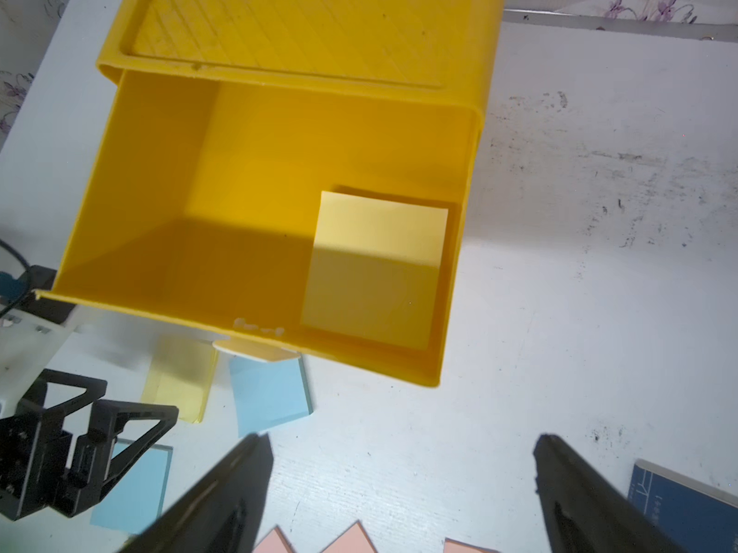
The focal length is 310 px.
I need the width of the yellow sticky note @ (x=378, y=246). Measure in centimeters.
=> About 7.5 centimeters.
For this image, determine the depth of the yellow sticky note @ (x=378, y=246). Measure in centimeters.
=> About 18.1 centimeters.
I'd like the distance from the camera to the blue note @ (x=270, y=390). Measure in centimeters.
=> About 32.9 centimeters.
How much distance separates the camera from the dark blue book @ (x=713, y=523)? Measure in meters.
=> About 0.262 meters.
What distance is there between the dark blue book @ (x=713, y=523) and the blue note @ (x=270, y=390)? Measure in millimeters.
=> About 414 millimeters.
